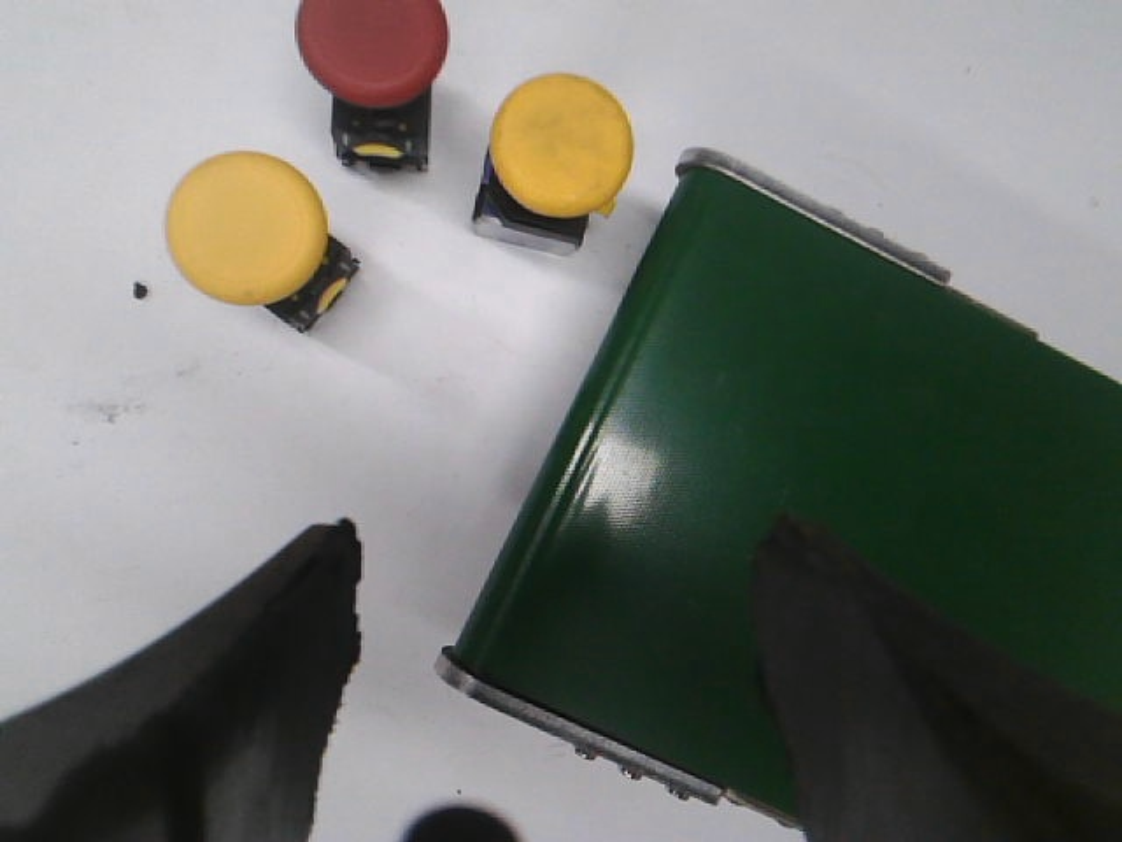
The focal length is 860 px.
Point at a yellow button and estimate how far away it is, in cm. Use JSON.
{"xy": [248, 218], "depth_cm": 21.3}
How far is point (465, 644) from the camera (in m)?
0.23
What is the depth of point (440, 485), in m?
0.29
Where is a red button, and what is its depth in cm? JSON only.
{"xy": [376, 53], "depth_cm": 22.0}
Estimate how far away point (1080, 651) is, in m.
0.25
